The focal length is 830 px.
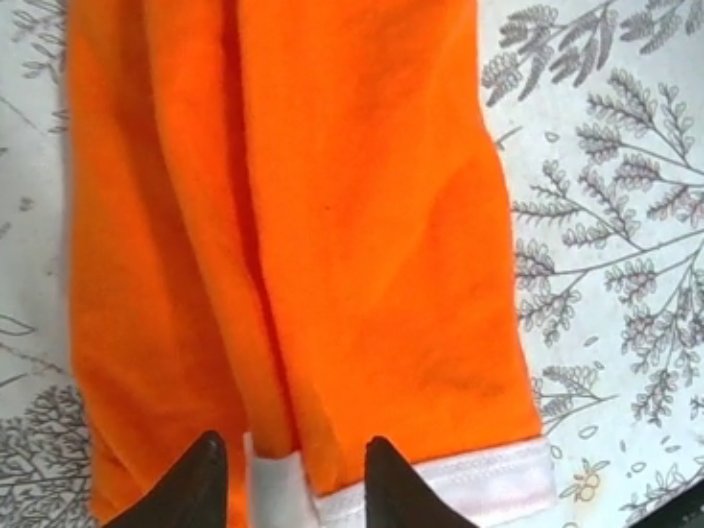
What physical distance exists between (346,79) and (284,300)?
56 millimetres

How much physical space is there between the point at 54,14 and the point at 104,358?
0.252 ft

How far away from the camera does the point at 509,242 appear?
0.703ft

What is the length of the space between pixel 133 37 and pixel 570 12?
12.5cm

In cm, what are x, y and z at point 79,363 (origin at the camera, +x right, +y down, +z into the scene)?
(-6.0, 2.2, 17.7)

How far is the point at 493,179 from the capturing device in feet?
0.695

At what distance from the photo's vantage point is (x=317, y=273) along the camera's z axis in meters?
0.173

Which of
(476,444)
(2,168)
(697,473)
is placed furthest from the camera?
(697,473)

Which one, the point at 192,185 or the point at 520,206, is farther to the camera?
the point at 520,206

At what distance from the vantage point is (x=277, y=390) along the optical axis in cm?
16.0

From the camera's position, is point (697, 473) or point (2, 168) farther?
point (697, 473)

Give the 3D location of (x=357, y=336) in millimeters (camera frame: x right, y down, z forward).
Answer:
(1, 17, 185)

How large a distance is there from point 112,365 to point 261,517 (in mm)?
47

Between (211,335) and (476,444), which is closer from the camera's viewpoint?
(211,335)

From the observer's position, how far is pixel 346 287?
0.601 ft

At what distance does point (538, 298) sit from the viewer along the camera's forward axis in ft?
0.782

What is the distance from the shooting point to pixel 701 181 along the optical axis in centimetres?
26.1

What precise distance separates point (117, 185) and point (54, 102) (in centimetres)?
2.5

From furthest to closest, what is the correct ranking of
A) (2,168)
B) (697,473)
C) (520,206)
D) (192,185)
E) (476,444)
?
(697,473), (520,206), (476,444), (2,168), (192,185)

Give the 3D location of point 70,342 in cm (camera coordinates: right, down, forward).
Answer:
(-6.3, 1.8, 17.9)

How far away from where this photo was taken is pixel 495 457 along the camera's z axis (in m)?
0.203

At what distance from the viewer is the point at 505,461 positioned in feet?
0.671

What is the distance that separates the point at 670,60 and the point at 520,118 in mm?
55
